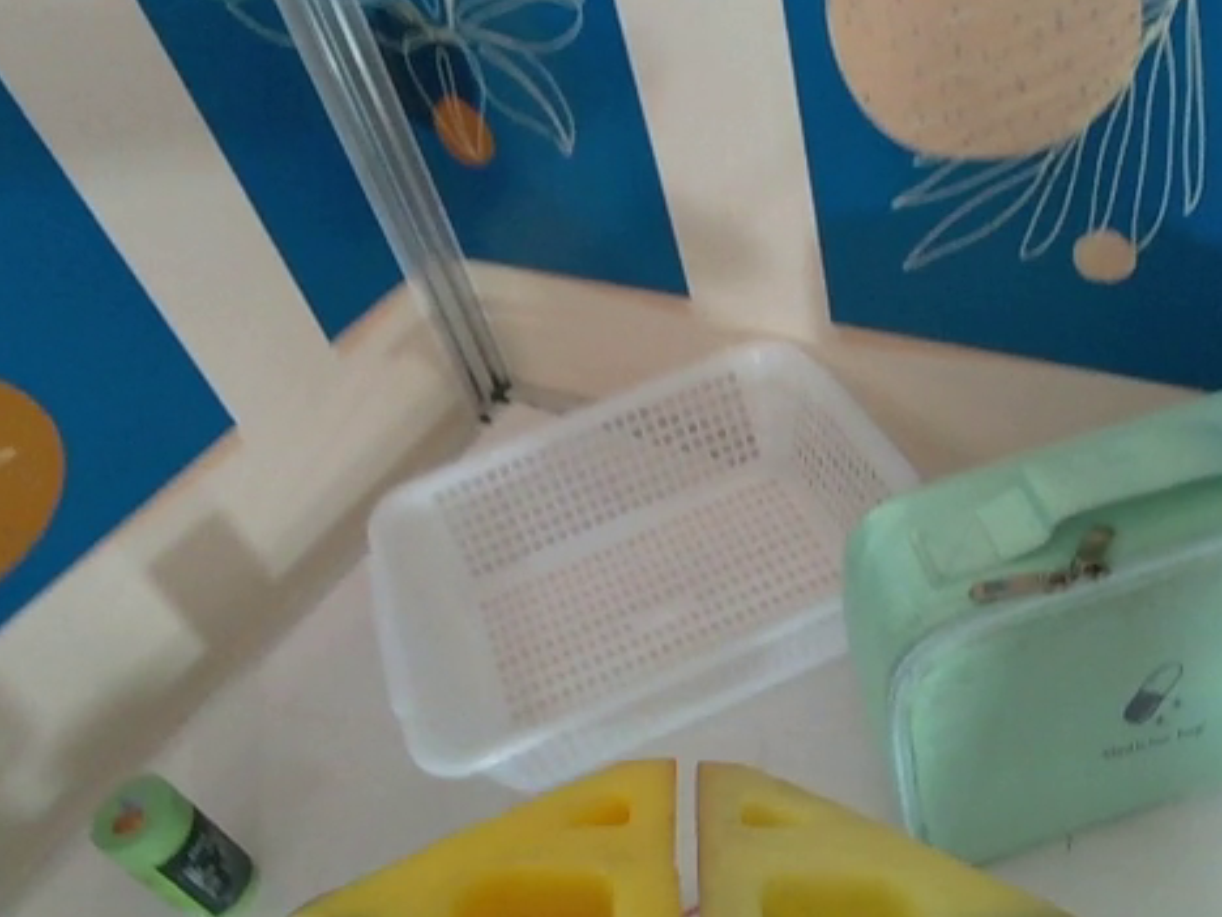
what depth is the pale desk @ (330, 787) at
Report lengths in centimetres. Roughly 70.7 cm.
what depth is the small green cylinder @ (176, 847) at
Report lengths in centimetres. Roughly 59.8 cm.
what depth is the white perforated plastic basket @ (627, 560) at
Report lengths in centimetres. Roughly 79.1 cm.
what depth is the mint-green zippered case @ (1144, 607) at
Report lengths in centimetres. Roughly 43.5 cm.
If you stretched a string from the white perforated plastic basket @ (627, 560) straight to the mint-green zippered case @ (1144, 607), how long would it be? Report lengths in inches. Looks like 16.8 in.
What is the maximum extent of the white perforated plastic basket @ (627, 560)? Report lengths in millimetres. 356 mm or so.
